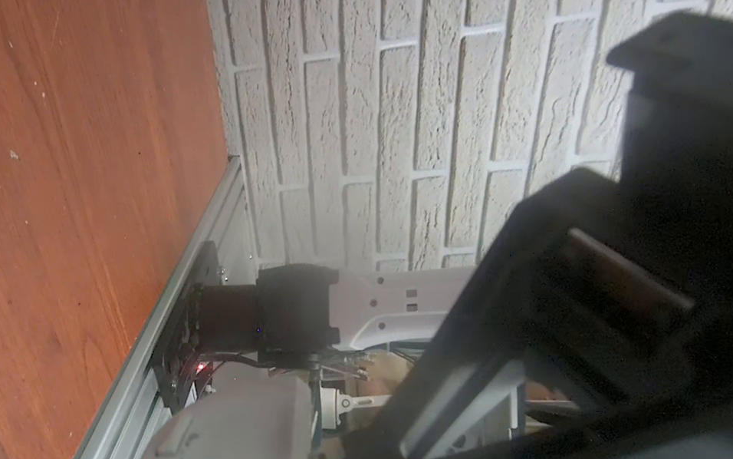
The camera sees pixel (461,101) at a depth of 28 in.
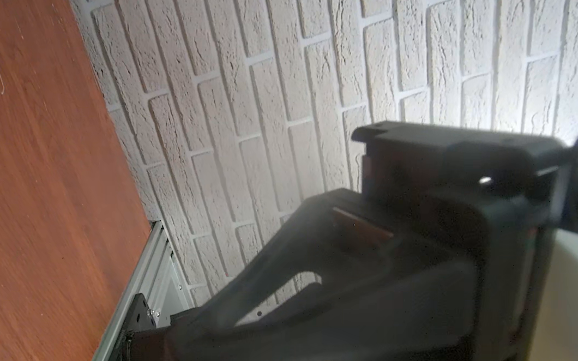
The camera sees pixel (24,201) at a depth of 12 in.
